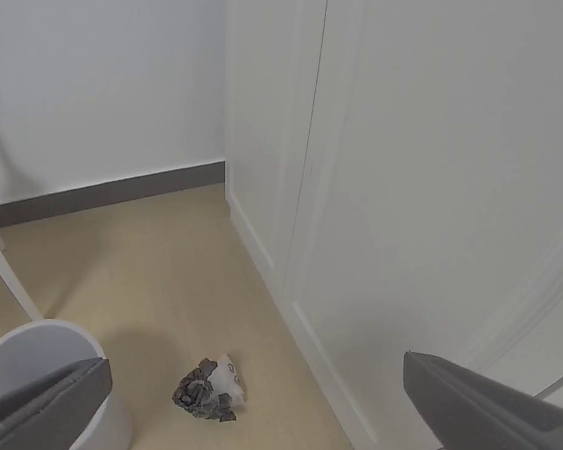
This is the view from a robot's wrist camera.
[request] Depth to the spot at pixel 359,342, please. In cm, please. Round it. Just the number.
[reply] 45
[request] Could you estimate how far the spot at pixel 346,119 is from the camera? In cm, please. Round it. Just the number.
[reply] 36
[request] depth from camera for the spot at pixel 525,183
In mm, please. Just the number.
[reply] 194
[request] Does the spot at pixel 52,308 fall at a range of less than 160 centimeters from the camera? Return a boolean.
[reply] True
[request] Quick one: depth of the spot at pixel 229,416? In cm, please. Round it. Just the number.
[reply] 52
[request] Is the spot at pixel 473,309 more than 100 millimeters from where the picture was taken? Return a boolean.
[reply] True
